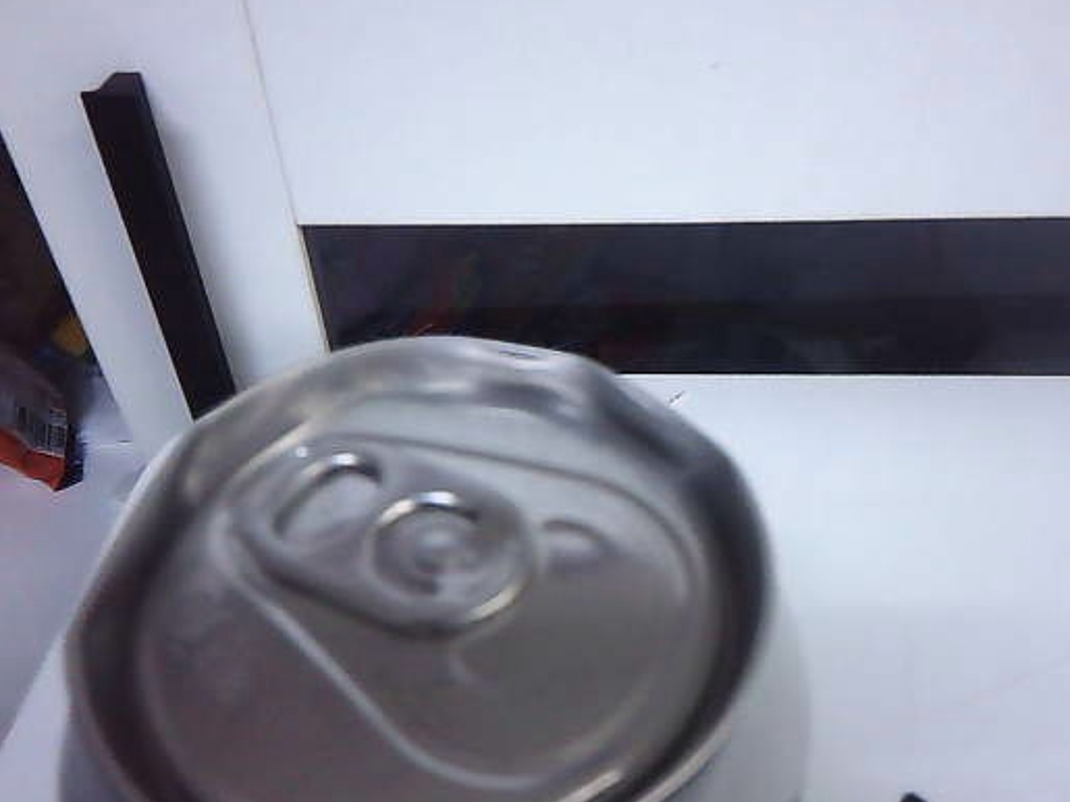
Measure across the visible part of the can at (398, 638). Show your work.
Actual size ~ 15.8 cm
Edges: (69, 638), (796, 638)
Apparent size = 796 - 69 = 727 px
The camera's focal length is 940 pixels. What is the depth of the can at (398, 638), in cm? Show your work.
Depth = focal length * actual size / apparent size = 940 * 15.8 / 727 = 20.4 cm
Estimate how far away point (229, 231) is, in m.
0.264
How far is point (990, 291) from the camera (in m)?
0.289
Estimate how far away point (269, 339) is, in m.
0.288
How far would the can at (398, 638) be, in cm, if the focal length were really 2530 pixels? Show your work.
Depth = focal length * actual size / apparent size = 2530 * 15.8 / 727 = 55.0 cm
